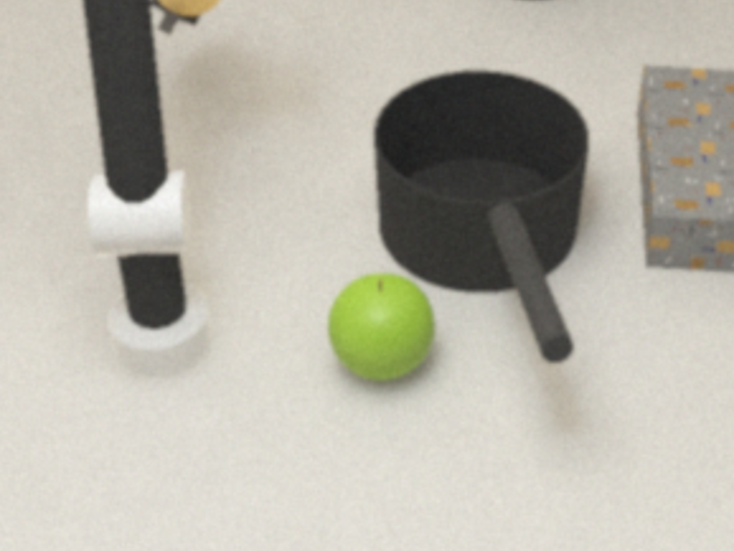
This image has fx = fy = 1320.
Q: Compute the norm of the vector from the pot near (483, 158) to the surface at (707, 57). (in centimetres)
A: 28.0
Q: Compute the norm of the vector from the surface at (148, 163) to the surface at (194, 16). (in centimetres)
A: 26.1
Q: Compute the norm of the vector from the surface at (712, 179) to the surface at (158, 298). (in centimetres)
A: 43.9
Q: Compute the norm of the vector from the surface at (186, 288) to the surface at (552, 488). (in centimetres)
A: 30.6
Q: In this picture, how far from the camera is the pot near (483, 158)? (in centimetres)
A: 114.3
